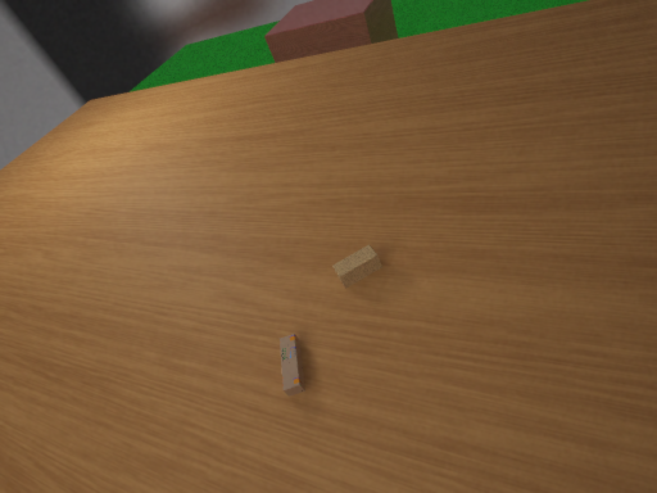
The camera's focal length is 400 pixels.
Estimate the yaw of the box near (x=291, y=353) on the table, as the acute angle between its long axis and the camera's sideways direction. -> 81 deg.
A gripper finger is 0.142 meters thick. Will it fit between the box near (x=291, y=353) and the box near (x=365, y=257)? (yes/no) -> No.
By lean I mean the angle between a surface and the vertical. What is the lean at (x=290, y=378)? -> 90 deg.
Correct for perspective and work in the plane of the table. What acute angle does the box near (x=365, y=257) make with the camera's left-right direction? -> 24 deg.
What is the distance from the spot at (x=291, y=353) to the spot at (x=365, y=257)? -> 0.138 meters.
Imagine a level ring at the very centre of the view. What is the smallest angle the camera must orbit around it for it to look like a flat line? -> 42 deg.
